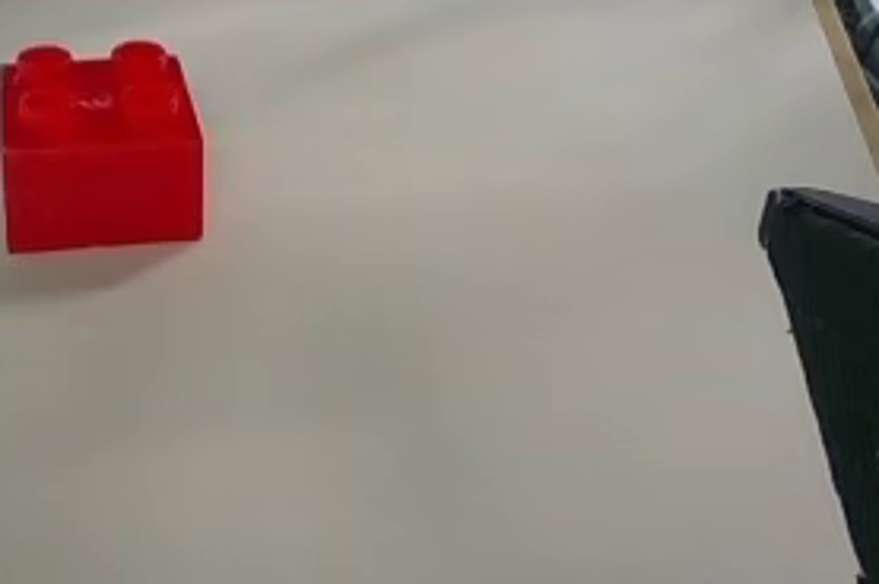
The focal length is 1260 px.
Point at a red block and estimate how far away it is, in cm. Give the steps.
Location: (99, 144)
Edge pixels: (2, 151), (205, 139)
Apparent size = √((205 - 2)² + (151 - 139)²) = 203 px
True size ≈ 3.2 cm
Depth = focal length · true size / apparent size = 1260 · 3.2 / 203 = 19.9 cm
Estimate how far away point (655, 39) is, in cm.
28.0
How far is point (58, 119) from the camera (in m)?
0.20
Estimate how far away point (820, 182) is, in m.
0.23
